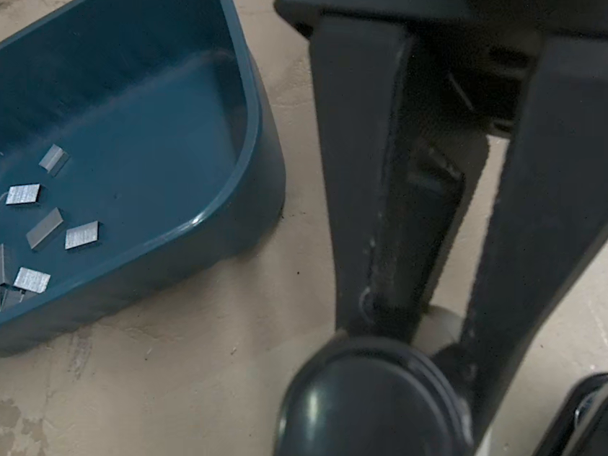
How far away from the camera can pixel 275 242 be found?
273 mm

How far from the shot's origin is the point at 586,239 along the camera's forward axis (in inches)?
2.68

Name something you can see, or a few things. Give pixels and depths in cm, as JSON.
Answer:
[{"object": "staples", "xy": [47, 229], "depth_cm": 32.8}, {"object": "blue tub", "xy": [99, 60], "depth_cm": 32.5}]

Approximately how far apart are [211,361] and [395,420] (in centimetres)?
21.6

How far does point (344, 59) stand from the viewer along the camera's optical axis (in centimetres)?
8.5

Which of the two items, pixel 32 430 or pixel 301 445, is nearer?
pixel 301 445

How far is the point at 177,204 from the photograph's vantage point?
303 millimetres

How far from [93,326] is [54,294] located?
7.9 cm

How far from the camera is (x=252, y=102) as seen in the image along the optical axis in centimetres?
22.2

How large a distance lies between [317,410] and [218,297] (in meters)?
0.218

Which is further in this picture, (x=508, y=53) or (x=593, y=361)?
(x=593, y=361)

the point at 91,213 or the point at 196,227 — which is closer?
the point at 196,227

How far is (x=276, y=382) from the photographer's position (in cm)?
24.7

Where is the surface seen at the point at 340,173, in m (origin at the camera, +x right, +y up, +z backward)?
(0.007, 0.009, -0.089)

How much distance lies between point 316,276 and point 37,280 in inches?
7.28

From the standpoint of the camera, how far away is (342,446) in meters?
0.062

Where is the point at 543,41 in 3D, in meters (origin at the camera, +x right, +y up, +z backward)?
(0.035, 0.025, -0.068)

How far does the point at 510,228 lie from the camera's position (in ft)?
0.240
